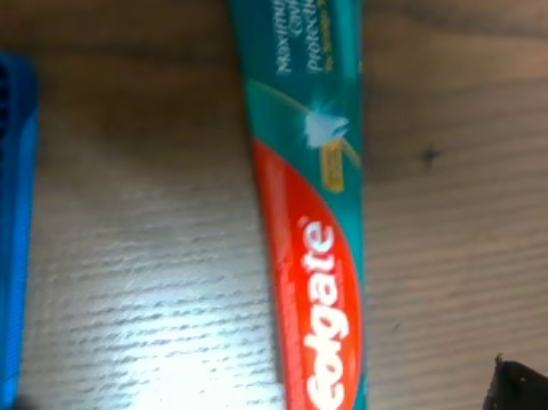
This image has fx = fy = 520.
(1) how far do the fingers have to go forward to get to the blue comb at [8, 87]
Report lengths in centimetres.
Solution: 3.8cm from the fingertips.
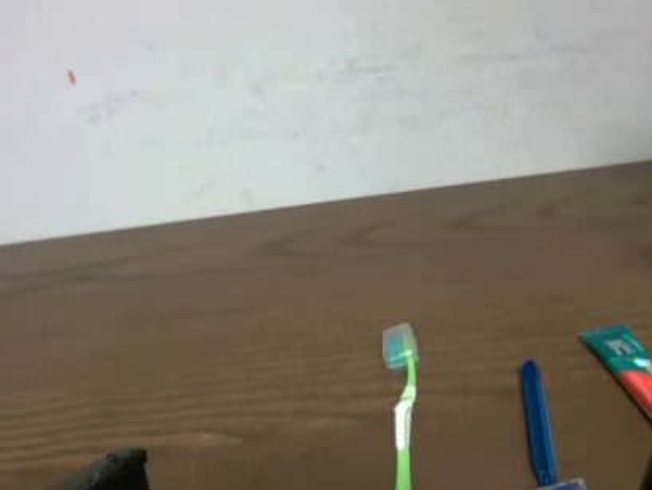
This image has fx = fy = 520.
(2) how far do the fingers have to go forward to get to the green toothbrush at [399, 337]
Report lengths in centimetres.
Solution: 24.9cm from the fingertips.
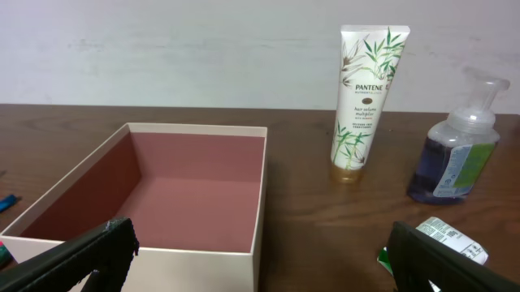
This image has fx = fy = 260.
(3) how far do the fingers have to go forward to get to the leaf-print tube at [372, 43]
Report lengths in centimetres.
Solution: 24.8cm from the fingertips.
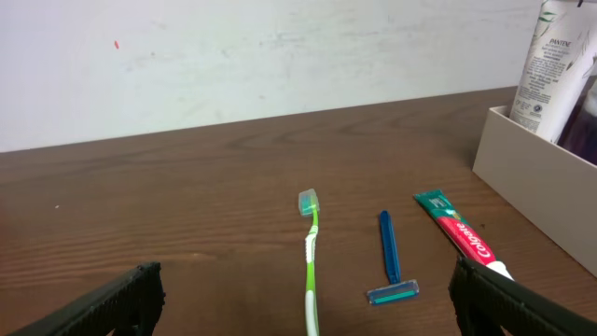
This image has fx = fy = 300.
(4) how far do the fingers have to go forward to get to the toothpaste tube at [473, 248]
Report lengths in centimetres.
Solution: 14.7cm from the fingertips.
